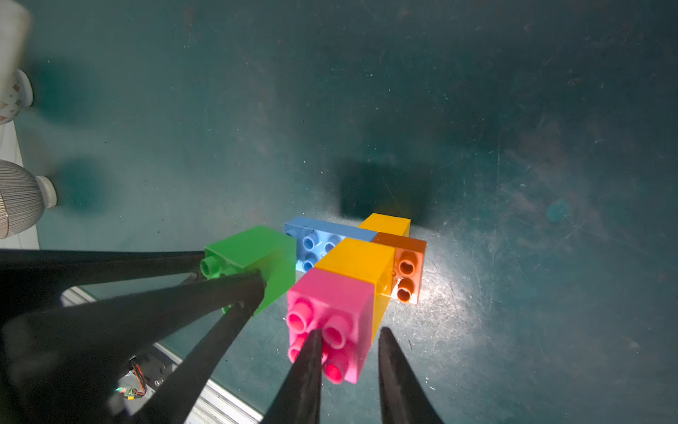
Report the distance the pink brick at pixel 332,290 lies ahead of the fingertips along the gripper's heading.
Close to 0.4 in.
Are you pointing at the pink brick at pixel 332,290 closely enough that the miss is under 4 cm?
Yes
